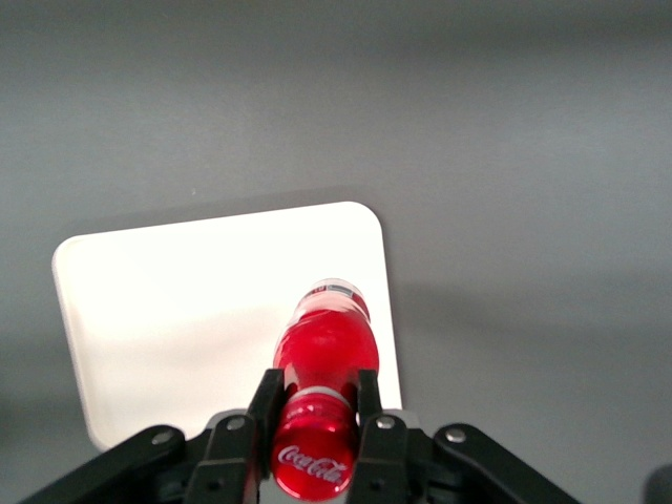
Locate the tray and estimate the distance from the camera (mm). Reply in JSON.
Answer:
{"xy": [179, 315], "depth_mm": 448}

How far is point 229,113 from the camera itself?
416 mm

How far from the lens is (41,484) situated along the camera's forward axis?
1.602 ft

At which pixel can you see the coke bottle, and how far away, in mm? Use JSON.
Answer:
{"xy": [327, 345], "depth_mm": 162}

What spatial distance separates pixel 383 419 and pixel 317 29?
1.298 feet

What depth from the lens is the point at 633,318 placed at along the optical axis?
0.422 meters

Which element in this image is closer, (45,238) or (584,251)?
(584,251)

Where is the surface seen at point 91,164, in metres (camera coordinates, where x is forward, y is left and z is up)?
(0.432, 0.268, 0.095)

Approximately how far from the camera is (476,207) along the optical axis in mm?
415

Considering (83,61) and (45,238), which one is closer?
(83,61)

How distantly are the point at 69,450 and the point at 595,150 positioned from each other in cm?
67.8

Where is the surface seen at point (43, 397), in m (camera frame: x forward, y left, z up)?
(0.473, 0.351, -0.171)

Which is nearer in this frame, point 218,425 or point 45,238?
point 218,425

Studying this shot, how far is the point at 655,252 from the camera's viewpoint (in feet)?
1.345

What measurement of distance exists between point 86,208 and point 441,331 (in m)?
0.409

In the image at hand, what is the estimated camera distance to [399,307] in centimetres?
43.5

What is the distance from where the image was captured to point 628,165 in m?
0.399

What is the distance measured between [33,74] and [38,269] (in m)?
0.210

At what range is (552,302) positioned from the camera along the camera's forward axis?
16.72 inches
